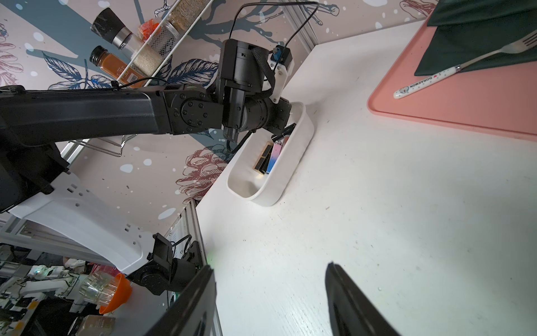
- If the gripper were to line up with the white storage box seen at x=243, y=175, would it shift left or right?
- left
- Question for the scene: gripper goes 0.84 m ahead in its facing direction — is the white storage box still beyond it?
- nope
